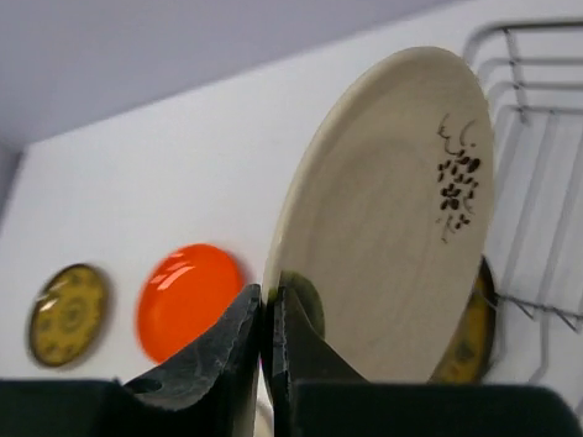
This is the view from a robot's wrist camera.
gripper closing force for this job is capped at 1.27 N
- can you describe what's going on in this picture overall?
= a black gripper is holding a cream plate with a dark leafy design above a white surface. a metal wire rack stands on the right, and some blurry round items, including an orange-red one and a brownish-yellow one, sit on the left.
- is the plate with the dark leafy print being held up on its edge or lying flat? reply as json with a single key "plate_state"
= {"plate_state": "held up on its edge"}
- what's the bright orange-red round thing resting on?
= it's resting on the white surface.
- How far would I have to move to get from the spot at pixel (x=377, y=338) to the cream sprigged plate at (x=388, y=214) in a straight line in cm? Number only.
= 5.1
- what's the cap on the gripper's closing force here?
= the closing force is capped at 1.27 N.
